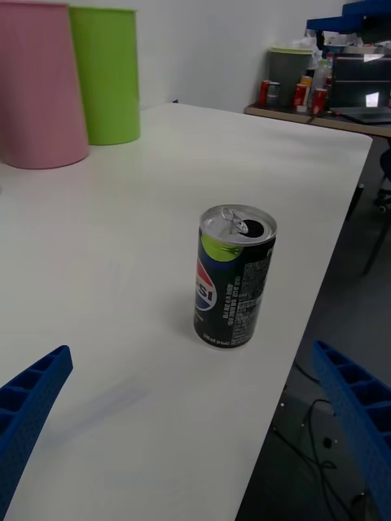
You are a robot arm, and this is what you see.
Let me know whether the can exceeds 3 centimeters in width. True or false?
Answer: true
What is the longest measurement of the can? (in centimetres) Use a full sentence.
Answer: At its longest, the can measures roughly 11.2 centimeters.
